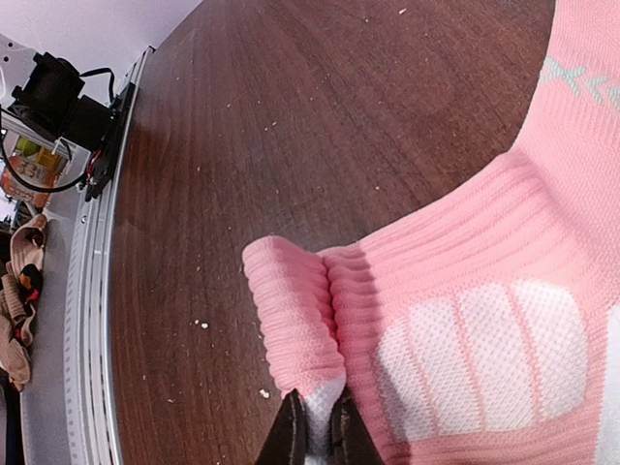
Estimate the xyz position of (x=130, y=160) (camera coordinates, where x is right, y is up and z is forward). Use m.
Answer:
(-0.191, 0.073, 0.298)

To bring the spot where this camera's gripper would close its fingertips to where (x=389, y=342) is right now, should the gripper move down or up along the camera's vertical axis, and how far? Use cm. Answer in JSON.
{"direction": "up", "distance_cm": 2.2}

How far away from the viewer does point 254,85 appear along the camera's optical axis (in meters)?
0.198

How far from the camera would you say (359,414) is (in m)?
0.078

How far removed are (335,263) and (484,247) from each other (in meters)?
0.047

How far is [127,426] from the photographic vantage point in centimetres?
16.9

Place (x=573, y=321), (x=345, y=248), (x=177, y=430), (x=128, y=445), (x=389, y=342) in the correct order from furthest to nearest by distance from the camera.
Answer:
(x=128, y=445)
(x=177, y=430)
(x=345, y=248)
(x=389, y=342)
(x=573, y=321)

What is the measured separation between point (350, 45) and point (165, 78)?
10.49 inches

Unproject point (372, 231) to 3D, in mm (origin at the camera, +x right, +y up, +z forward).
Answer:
(21, 0, 117)

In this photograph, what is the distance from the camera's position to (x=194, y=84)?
26.3cm

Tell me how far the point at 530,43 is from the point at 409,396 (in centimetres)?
13.8

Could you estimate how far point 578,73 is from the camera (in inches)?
2.98

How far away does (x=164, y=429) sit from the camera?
0.148 meters

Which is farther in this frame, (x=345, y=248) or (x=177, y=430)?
(x=177, y=430)

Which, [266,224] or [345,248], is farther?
[266,224]

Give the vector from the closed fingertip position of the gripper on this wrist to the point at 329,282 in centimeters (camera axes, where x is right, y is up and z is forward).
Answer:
(0.3, 3.8, 1.1)

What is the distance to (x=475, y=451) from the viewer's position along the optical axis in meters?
0.066

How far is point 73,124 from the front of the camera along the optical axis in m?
0.312

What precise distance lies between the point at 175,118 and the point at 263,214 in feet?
0.558

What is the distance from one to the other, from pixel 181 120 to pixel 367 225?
0.203m

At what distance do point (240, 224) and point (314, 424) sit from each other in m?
0.106

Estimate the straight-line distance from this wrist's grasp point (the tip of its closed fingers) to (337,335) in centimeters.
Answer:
2.4

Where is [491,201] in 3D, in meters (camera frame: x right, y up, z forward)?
(0.050, 0.008, 0.083)

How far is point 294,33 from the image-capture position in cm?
19.6

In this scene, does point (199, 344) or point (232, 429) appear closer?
point (232, 429)

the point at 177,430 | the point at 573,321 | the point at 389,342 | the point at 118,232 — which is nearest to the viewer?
the point at 573,321

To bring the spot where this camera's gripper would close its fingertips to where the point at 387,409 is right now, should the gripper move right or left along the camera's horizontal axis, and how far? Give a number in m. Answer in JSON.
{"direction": "right", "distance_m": 0.019}
